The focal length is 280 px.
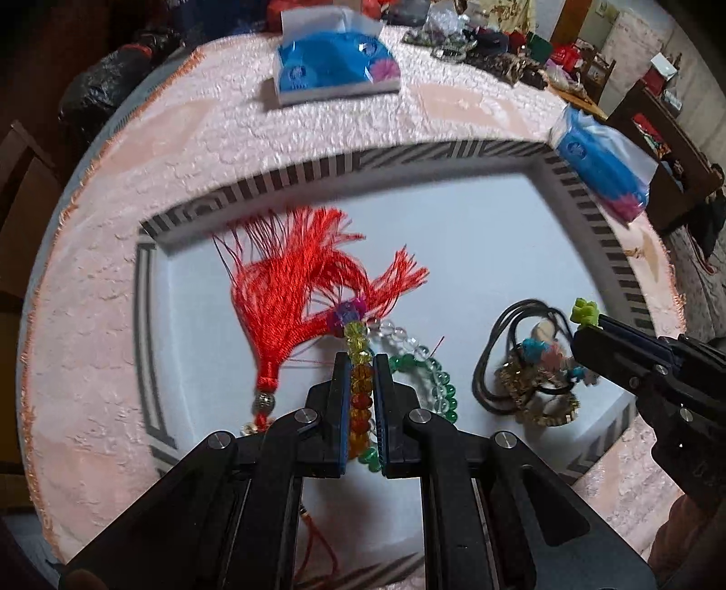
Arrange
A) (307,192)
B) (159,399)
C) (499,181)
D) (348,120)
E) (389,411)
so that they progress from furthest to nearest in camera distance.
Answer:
(348,120), (499,181), (307,192), (159,399), (389,411)

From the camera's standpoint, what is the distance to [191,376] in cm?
13.8

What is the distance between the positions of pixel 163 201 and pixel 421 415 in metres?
0.243

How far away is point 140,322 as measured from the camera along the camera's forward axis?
0.117 m

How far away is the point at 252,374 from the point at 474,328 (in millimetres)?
130

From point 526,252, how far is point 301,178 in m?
0.164

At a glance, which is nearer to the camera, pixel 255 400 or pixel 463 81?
pixel 255 400

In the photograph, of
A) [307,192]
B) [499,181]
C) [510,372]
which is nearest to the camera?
[510,372]

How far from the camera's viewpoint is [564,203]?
0.187 m

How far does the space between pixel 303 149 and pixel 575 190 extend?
0.774 feet

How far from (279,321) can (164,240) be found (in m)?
0.104

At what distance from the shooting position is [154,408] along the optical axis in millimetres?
105

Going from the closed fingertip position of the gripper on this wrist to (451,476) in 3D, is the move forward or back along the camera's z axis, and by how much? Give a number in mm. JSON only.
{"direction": "back", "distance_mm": 76}

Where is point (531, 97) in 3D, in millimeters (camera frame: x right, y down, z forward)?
(274, -318, 294)

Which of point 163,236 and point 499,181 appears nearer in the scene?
point 163,236

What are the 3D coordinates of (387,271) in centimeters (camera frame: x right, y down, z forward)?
(1.7, -1.5, 16.5)

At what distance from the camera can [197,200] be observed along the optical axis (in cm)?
14.2

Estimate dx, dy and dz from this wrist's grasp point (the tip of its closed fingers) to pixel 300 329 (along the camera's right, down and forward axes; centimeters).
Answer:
(-3.1, -1.8, 1.7)

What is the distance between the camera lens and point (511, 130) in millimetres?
240

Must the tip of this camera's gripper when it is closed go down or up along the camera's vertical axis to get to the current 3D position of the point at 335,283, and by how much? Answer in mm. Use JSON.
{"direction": "up", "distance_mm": 43}

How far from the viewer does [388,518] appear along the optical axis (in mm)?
116

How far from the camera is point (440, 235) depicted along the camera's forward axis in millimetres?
176

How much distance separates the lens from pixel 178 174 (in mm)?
195

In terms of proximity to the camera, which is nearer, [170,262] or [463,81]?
[170,262]

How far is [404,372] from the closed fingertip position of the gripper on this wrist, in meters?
0.029

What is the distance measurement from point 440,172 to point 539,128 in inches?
8.63

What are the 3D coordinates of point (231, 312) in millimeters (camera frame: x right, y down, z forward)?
(-75, 9, 152)
